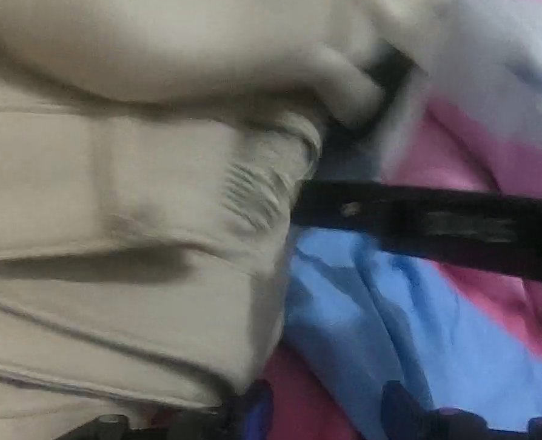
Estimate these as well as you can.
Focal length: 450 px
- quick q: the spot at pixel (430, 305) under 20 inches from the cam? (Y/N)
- Y
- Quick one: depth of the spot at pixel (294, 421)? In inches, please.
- 5.8 inches
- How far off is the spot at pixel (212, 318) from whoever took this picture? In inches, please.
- 4.8 inches
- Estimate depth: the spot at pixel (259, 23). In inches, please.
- 4.3 inches
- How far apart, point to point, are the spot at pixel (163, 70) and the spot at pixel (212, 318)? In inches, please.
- 2.6 inches
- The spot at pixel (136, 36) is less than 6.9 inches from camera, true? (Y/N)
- Y
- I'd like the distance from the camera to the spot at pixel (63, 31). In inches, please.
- 3.7 inches
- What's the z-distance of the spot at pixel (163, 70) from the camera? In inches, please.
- 4.0 inches
